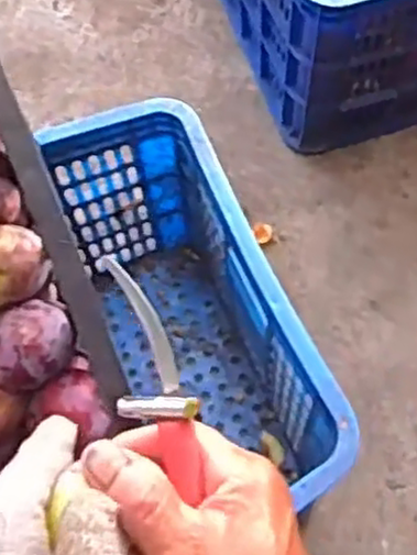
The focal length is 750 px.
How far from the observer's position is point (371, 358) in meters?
0.92

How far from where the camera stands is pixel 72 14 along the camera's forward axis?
113.2 cm

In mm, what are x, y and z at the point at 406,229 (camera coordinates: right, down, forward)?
(263, -66, 983)

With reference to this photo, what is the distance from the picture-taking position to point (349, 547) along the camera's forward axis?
852 mm

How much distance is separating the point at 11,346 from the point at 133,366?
42.8cm

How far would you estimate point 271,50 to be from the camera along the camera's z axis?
0.95 metres

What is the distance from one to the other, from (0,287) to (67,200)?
308 mm

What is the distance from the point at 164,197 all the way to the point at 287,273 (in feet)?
0.60

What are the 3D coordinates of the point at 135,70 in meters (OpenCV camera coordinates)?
(-0.111, -0.317, 1.116)

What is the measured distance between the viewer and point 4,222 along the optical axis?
1.700ft

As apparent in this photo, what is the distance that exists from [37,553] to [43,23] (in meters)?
0.97

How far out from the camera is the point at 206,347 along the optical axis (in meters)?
0.92

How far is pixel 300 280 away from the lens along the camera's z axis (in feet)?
3.12

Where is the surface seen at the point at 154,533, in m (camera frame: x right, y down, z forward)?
(-0.021, 0.100, 0.326)

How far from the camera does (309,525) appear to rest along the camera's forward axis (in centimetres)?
86.7

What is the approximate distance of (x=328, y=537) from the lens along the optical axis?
33.78 inches
